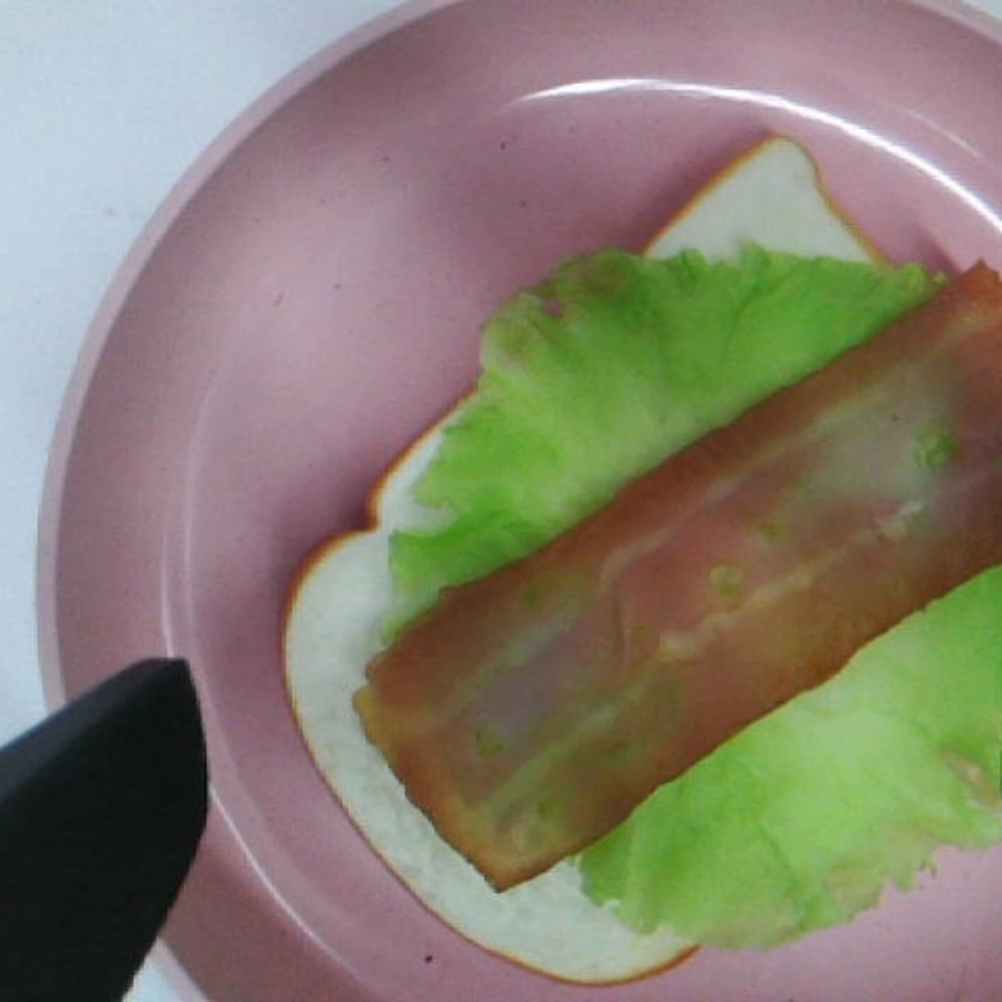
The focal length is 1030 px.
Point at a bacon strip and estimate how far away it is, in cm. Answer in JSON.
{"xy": [575, 677], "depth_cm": 15.3}
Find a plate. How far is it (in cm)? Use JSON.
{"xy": [287, 328], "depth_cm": 18.9}
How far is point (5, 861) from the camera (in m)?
0.08
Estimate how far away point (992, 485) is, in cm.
15.7
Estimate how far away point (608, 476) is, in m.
0.17
